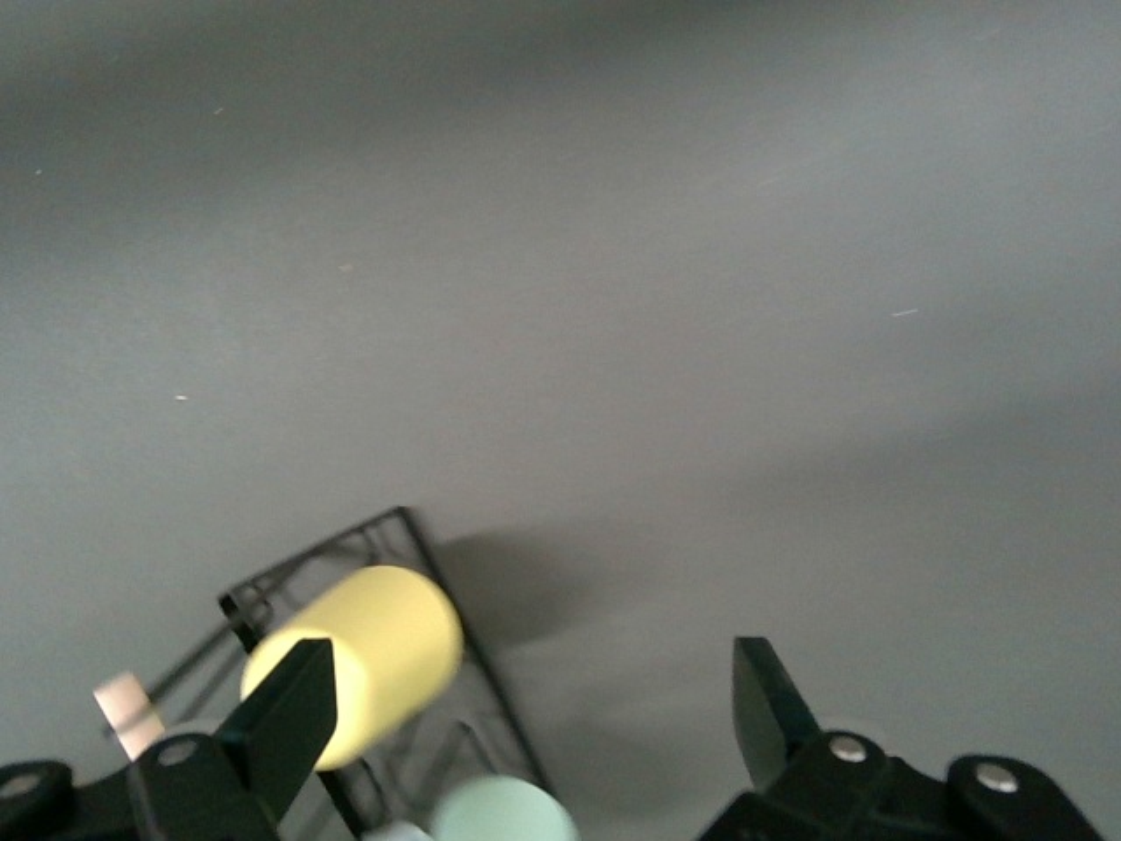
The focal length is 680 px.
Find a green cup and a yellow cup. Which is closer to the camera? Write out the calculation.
Green cup: at (505, 815), depth ≈ 34.8 cm
Yellow cup: at (361, 657), depth ≈ 28.1 cm
Depths: 28.1 < 34.8
Answer: yellow cup
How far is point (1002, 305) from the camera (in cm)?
38.7
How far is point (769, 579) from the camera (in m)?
0.42
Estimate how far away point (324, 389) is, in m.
0.41
